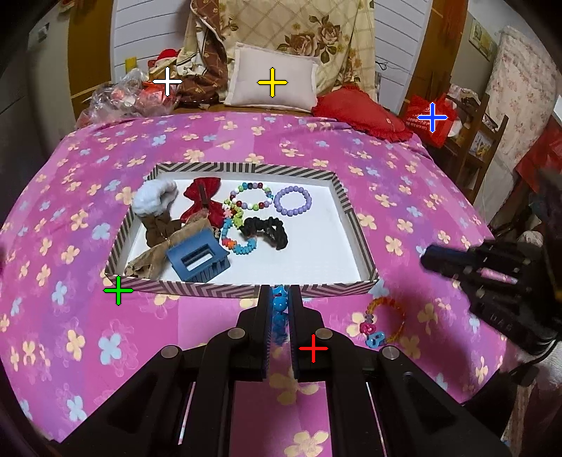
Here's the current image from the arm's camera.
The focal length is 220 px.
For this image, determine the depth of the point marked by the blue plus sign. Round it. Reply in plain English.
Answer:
The depth of the point marked by the blue plus sign is 88 centimeters.
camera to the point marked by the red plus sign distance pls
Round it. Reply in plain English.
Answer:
The point marked by the red plus sign appears at a camera distance of 7 centimeters.
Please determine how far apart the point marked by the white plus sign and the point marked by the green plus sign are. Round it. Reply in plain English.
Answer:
From the point marked by the white plus sign to the point marked by the green plus sign it is 92 centimeters.
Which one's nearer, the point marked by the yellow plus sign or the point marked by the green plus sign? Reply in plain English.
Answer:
From the camera's viewpoint, the closer of the point marked by the yellow plus sign and the point marked by the green plus sign is the point marked by the green plus sign.
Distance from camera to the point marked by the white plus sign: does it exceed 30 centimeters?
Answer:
yes
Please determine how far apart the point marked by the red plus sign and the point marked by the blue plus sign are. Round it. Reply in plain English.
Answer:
The direct distance between the point marked by the red plus sign and the point marked by the blue plus sign works out to 139 centimeters.
